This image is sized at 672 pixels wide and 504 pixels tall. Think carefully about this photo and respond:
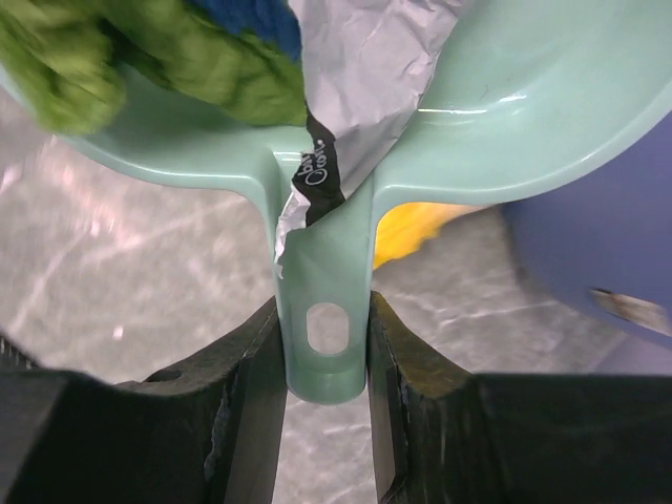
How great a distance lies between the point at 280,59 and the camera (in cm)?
9.7

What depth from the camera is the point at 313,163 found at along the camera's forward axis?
9.2 cm

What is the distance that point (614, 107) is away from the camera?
3.45 inches

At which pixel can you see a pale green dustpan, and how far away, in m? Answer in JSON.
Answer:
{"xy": [525, 116], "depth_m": 0.104}

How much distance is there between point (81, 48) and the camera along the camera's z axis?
7.8 centimetres

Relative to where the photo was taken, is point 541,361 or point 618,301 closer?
point 618,301

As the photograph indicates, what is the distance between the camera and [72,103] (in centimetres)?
8.1

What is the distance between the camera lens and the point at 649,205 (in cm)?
26.5

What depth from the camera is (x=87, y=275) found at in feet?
1.332

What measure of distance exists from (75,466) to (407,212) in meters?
0.340

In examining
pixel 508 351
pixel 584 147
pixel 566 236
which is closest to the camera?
pixel 584 147

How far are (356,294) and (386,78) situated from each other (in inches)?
2.18

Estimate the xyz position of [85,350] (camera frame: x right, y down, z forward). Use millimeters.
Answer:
(-260, 101, 412)

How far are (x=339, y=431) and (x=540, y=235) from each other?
0.984ft

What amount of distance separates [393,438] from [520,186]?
5.9 centimetres

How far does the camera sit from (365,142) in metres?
0.092

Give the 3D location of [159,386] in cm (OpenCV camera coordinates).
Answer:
(-3.0, 2.2, 6.7)

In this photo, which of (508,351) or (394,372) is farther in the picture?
(508,351)
